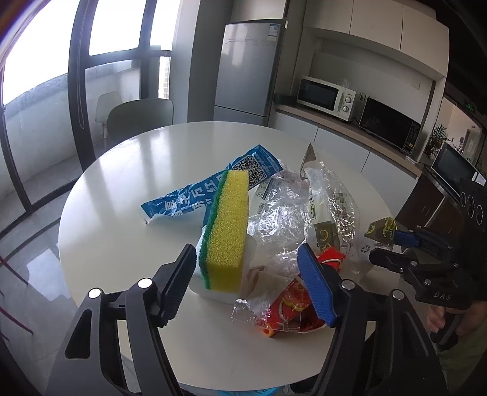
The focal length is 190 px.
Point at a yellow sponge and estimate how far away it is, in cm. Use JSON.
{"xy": [224, 238], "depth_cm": 11.1}
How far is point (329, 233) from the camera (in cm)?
17.8
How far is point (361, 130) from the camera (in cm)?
110.3
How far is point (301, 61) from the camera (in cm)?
120.7
